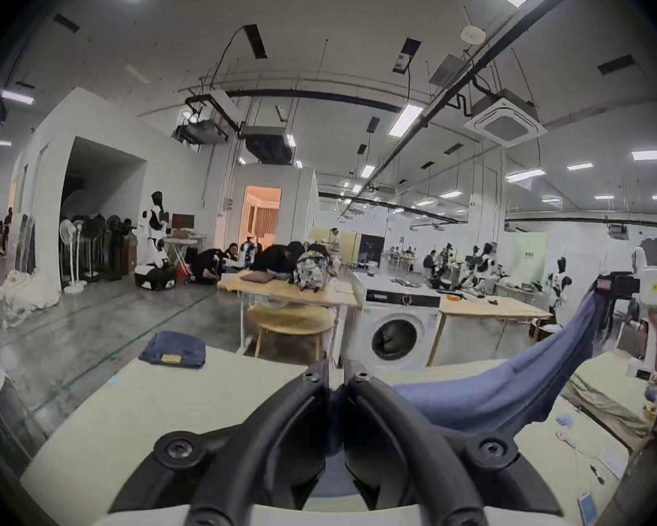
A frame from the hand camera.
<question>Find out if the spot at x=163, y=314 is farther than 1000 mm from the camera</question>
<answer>Yes.</answer>
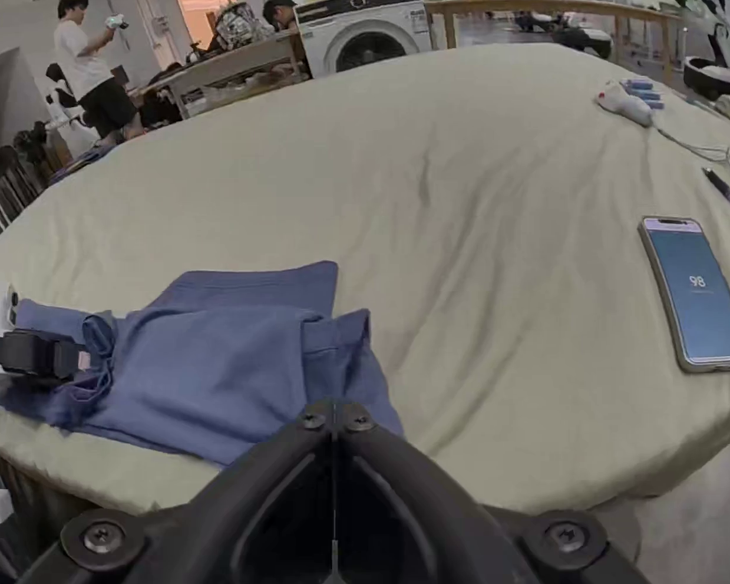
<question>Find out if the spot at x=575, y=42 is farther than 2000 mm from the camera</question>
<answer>Yes.</answer>
